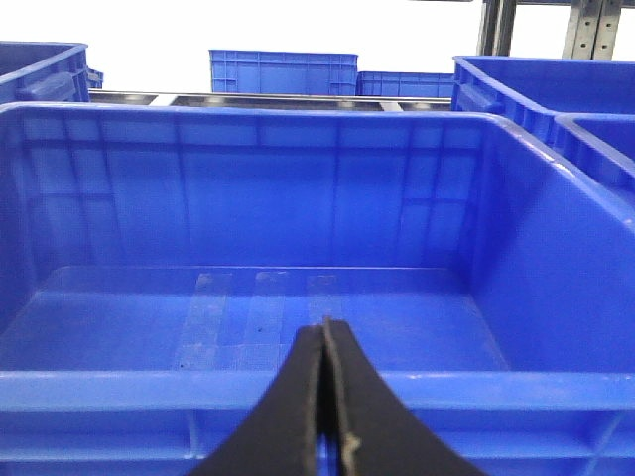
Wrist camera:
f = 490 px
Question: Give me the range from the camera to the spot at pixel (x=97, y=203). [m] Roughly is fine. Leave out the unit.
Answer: 0.45

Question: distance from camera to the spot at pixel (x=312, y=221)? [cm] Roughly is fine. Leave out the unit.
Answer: 46

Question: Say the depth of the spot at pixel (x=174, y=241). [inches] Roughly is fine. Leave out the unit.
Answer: 18

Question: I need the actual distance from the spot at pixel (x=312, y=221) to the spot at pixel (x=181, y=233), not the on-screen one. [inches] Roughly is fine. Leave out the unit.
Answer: 5

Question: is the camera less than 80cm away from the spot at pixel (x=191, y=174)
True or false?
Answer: true

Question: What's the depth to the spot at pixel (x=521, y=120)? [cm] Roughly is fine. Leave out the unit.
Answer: 48

